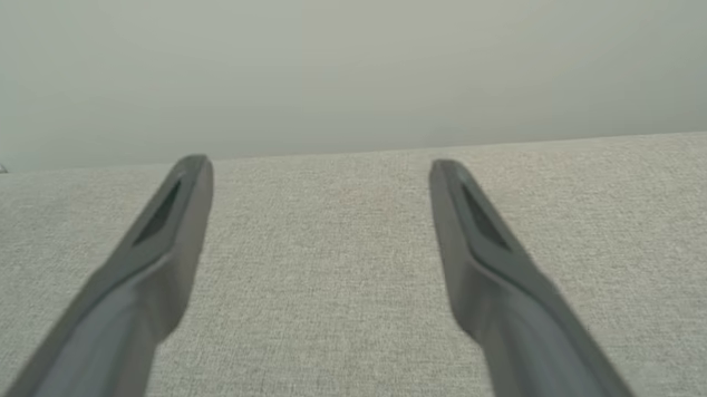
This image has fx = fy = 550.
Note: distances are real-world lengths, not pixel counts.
What distance is there between point (674, 395) and point (620, 158)? 21.5 centimeters
what depth is point (162, 137) at 75.3 centimeters
From the camera, how far is point (587, 185)? 40.0 centimeters
Estimate the true distance between point (239, 313) and point (579, 74). 47.3 centimeters
